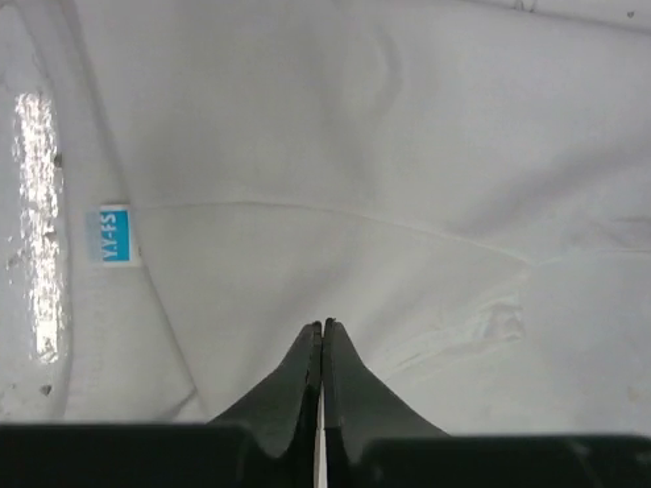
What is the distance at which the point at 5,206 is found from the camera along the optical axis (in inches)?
7.22

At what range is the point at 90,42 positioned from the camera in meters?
0.18

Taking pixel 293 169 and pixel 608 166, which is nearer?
pixel 293 169

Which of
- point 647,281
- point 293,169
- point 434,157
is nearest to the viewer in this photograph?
point 293,169

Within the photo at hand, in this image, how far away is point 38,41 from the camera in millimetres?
173

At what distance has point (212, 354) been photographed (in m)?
0.23

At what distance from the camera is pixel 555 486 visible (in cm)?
3.2

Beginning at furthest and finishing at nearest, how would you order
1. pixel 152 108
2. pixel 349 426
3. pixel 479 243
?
pixel 479 243, pixel 152 108, pixel 349 426

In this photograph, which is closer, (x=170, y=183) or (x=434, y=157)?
(x=170, y=183)

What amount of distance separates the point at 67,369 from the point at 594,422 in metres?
0.32

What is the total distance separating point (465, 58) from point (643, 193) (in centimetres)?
14.1

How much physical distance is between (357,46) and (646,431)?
1.114 feet

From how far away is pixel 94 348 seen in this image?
8.23 inches

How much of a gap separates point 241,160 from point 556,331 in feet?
0.68

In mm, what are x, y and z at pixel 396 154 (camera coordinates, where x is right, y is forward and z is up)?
(31, 229, 39)

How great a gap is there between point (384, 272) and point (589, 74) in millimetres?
137

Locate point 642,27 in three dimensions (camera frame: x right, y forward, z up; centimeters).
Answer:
(15.3, 25.2, 10.5)

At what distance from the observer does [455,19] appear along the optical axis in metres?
0.22

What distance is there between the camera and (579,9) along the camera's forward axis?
0.24 m

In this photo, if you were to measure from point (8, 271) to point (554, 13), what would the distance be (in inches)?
9.88

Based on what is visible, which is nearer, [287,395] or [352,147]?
[287,395]

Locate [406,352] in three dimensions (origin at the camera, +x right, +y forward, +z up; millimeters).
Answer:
(42, 264, -56)

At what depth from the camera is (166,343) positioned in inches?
8.61
